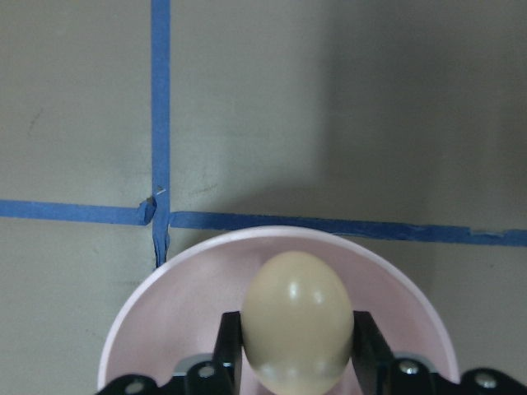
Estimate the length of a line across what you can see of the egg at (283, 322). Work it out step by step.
True size ≈ 4.2 cm
Edges: (241, 322), (352, 322)
Size in pixels = 352 - 241 = 111 px
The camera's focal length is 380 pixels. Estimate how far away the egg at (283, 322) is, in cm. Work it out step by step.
Distance from the camera = focal length · true size / size in pixels = 380 · 4.2 / 111 = 14.4 cm
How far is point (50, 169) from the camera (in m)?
0.21
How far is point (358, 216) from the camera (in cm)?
21.4
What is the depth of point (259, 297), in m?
0.14
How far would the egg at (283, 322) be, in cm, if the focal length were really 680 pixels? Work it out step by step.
Distance from the camera = focal length · true size / size in pixels = 680 · 4.2 / 111 = 25.7 cm
